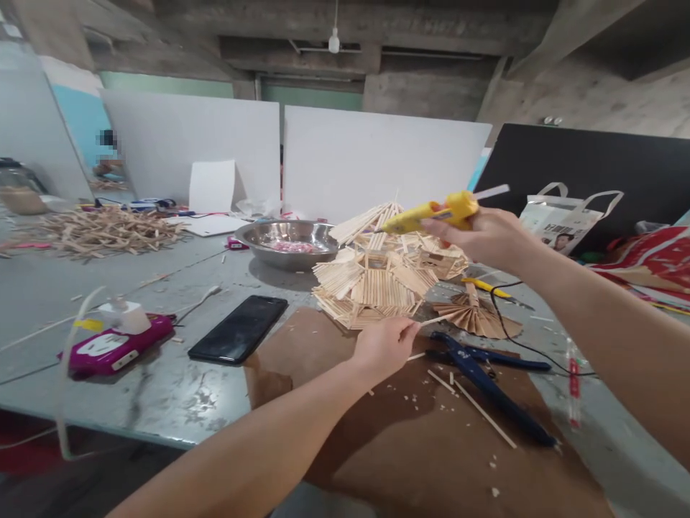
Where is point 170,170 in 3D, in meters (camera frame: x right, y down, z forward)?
(-0.800, -0.544, 1.099)

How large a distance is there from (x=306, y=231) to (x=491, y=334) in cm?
56.8

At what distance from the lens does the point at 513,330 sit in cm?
42.9

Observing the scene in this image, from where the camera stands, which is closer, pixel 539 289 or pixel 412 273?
pixel 539 289

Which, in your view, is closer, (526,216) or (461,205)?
(461,205)

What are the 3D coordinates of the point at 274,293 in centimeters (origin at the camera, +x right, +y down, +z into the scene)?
(-14.7, 9.6, 49.6)

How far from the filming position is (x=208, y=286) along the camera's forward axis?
0.50 m

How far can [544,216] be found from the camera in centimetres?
78.1

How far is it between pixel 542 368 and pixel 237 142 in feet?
4.38

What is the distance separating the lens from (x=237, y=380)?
303mm

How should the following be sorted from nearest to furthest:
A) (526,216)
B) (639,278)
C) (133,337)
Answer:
1. (133,337)
2. (639,278)
3. (526,216)

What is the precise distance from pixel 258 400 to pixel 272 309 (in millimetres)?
191

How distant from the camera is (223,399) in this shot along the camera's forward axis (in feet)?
0.91

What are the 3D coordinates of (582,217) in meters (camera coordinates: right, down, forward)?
(0.798, -0.186, 0.715)

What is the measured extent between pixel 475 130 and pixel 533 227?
0.53 m

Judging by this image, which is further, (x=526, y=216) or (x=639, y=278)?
(x=526, y=216)

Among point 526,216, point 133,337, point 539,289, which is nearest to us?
point 539,289

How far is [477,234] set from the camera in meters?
0.18

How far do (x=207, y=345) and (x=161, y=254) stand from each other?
44.8 centimetres

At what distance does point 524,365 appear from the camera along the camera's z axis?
0.35 meters

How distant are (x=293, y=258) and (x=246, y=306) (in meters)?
0.20

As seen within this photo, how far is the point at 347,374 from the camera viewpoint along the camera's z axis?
0.792 ft

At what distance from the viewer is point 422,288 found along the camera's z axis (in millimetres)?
403
